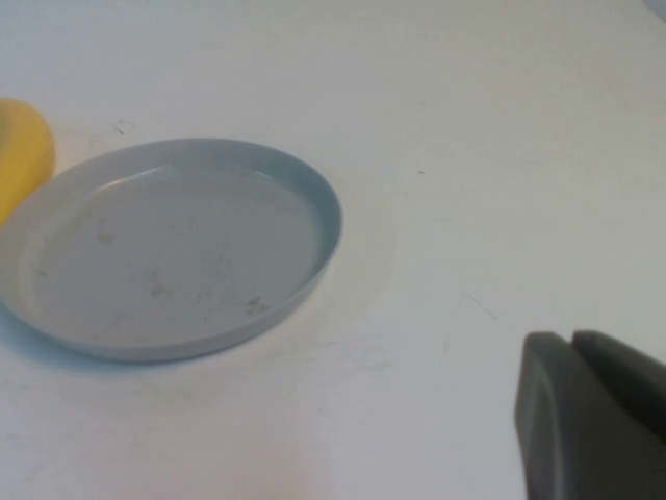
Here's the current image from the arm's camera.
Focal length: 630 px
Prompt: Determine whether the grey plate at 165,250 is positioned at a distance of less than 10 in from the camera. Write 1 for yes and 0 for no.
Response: 0

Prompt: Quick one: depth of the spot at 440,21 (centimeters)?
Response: Approx. 61.1 cm.

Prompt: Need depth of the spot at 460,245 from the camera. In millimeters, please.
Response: Approx. 366 mm.

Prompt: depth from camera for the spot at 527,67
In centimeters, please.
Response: Approx. 53.4 cm.

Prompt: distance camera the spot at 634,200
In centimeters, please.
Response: Approx. 39.4 cm.

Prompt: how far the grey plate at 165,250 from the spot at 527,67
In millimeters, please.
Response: Approx. 348 mm.

